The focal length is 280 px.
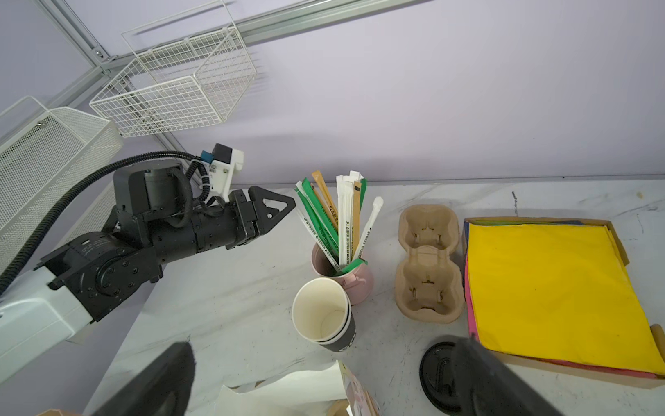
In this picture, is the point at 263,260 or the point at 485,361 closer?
the point at 485,361

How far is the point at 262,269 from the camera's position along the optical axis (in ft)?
2.112

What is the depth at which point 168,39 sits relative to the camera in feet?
1.736

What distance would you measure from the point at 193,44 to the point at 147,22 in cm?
11.0

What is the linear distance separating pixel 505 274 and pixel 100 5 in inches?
34.19

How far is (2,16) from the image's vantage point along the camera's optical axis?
0.461 m

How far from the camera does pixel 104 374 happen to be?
0.614m

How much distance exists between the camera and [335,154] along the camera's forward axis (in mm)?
684

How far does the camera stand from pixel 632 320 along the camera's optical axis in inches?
15.05

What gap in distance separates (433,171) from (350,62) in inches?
12.13

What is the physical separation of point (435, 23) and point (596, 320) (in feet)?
1.482

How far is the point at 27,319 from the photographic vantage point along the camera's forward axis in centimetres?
21.9

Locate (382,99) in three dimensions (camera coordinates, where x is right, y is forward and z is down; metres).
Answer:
(0.096, 0.545, -0.201)

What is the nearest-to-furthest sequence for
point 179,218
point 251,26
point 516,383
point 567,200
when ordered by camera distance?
point 516,383 < point 179,218 < point 251,26 < point 567,200

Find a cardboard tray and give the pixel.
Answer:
[661, 343]

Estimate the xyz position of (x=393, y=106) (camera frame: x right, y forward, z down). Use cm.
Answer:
(12.0, 55.1, -18.9)

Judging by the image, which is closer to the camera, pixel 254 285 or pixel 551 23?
pixel 551 23

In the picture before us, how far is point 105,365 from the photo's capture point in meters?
0.619
